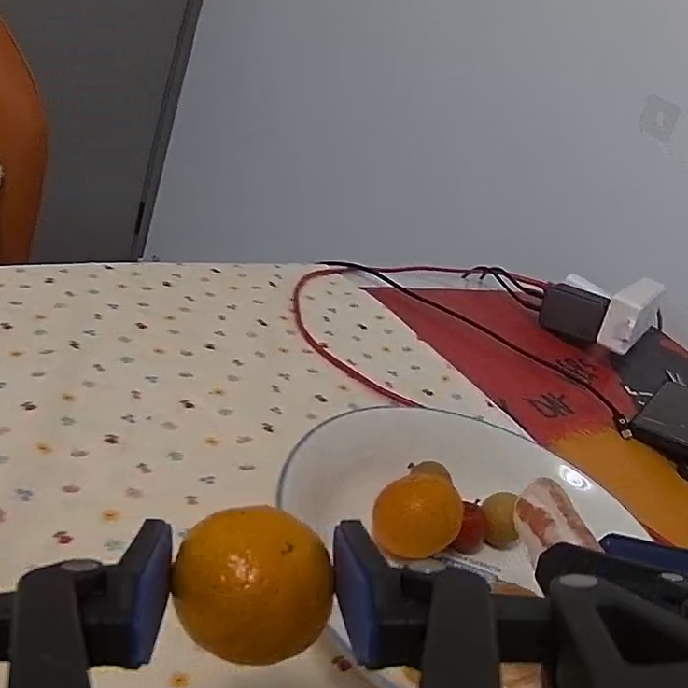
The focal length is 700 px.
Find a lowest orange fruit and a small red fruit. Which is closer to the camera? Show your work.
Lowest orange fruit: pixel (252, 575), depth ~ 13.3 cm
Small red fruit: pixel (475, 525), depth ~ 31.6 cm
Compare the depths: 13.3 < 31.6
Closer to the camera: lowest orange fruit
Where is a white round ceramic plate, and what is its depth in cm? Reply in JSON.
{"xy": [329, 483], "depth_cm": 31.1}
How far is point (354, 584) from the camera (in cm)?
12.2
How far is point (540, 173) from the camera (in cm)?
95.6
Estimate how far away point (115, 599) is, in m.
0.10
